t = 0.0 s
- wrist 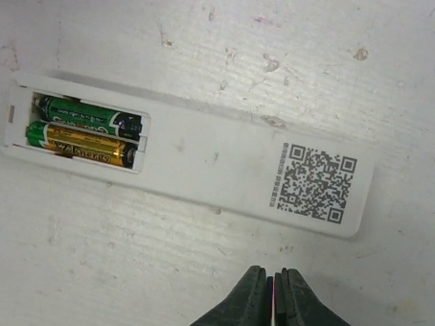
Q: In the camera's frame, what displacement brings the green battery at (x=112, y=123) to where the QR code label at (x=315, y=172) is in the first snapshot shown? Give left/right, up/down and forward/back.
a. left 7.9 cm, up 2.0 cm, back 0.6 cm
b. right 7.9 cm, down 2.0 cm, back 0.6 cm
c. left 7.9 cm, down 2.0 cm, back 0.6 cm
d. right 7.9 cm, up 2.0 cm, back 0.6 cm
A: b. right 7.9 cm, down 2.0 cm, back 0.6 cm
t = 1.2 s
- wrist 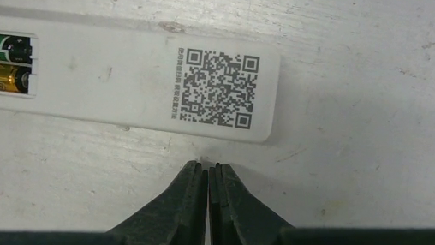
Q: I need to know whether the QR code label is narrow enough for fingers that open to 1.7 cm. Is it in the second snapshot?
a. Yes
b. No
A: b. No
